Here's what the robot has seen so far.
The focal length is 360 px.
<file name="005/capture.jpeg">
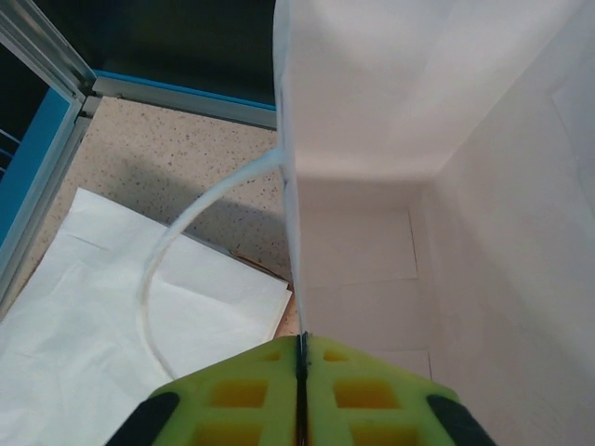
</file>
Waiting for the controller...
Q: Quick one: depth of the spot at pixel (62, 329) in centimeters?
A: 28.7 centimeters
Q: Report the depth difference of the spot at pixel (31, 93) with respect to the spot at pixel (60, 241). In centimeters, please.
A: 11.4 centimeters
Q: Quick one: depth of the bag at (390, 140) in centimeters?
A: 23.3 centimeters
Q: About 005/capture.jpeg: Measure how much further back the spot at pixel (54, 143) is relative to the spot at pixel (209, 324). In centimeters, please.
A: 14.4 centimeters
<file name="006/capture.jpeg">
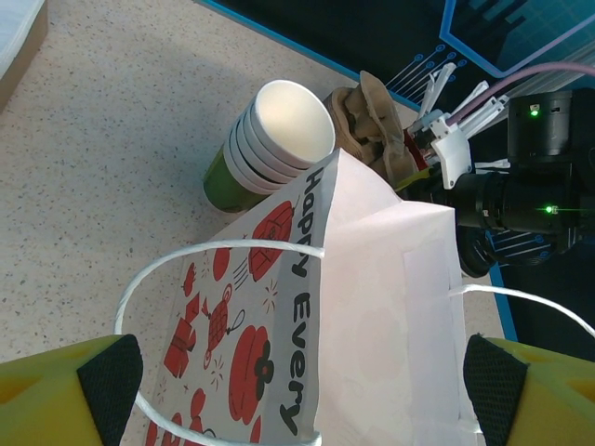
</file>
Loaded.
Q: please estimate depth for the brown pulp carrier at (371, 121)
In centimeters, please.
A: 47.7 centimeters
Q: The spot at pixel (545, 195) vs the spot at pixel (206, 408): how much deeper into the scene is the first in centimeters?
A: 6.7 centimeters
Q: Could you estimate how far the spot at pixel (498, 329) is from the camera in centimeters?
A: 71.9 centimeters
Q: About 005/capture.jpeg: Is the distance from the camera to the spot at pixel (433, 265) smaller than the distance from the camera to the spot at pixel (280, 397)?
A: No
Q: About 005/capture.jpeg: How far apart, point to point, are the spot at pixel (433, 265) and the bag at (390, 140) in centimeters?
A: 12.7 centimeters
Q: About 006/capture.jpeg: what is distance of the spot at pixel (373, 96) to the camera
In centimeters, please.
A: 49.6 centimeters
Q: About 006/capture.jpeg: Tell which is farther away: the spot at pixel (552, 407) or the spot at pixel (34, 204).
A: The spot at pixel (34, 204)
